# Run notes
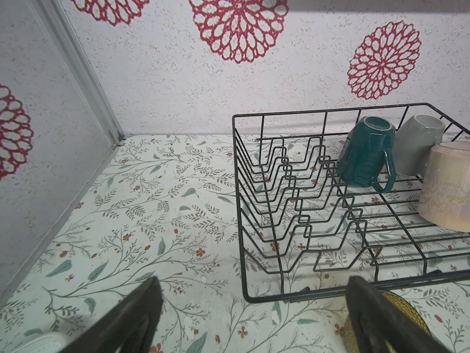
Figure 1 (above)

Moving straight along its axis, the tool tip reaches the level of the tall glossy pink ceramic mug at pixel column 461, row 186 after 7.7 inches.
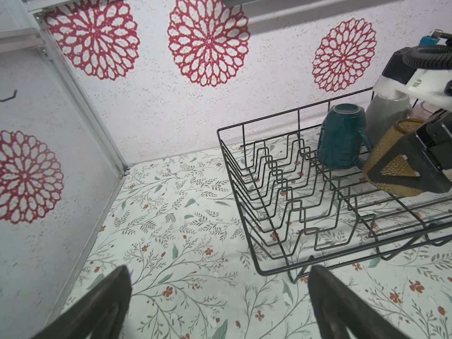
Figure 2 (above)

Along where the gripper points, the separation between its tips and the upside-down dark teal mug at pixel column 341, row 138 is 11.6 inches.
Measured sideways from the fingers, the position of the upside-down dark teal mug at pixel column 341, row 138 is 9.0 inches to the right.
